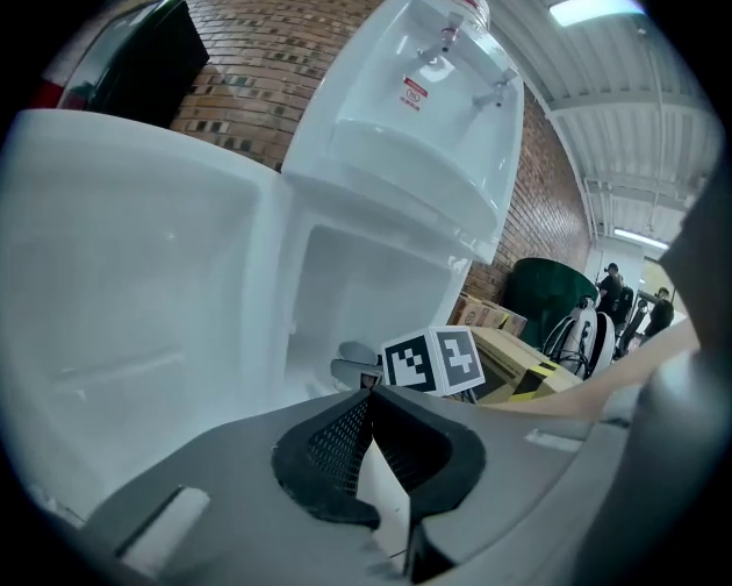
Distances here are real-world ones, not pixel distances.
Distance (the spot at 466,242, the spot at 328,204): 0.164 meters
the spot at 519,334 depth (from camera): 0.722 meters
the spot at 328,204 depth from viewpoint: 0.145 meters
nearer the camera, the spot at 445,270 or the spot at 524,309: The spot at 445,270
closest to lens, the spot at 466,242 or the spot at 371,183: The spot at 371,183
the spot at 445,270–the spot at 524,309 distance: 1.212 meters
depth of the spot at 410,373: 0.169 meters
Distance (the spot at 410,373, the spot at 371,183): 0.180 meters
